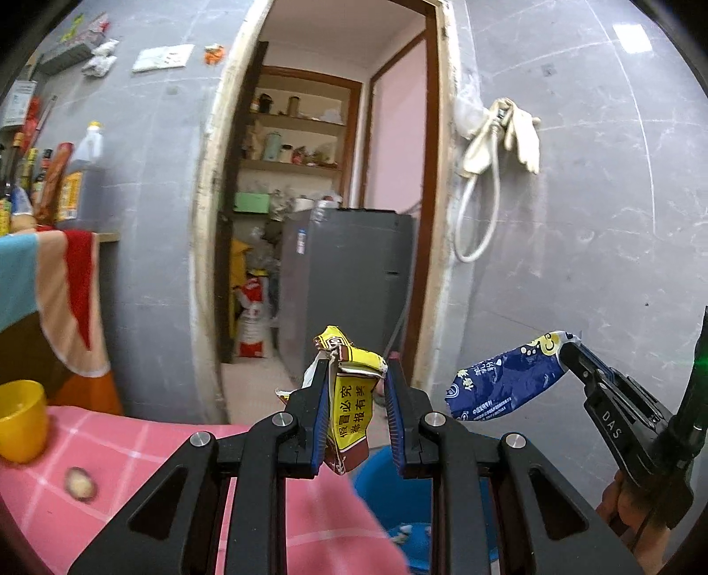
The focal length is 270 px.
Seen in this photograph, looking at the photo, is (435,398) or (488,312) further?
(435,398)

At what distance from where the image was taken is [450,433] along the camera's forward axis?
6.9cm

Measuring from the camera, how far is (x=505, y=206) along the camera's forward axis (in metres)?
0.72

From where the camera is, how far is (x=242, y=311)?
150.5cm

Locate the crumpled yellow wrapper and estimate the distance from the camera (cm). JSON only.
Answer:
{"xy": [349, 412], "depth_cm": 11.0}

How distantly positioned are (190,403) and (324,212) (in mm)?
818

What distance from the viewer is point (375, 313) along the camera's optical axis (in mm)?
1217

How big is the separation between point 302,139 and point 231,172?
0.80 meters

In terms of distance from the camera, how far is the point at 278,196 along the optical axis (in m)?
1.73

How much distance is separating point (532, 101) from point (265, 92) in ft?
6.13

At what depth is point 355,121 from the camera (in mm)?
1756

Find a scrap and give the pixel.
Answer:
(80, 483)

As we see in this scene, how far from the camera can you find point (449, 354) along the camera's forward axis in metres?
0.92

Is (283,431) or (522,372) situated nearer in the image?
(283,431)

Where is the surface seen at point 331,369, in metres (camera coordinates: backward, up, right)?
(-0.108, -0.029, -0.010)

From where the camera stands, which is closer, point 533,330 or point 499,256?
point 533,330

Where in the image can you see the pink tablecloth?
[133, 446]

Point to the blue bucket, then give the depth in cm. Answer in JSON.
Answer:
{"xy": [376, 482], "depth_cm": 36.0}

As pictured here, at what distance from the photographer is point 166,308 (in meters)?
0.55

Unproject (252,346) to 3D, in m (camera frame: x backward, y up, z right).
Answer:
(-1.514, -0.286, -0.607)

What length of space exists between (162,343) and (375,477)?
58.1cm
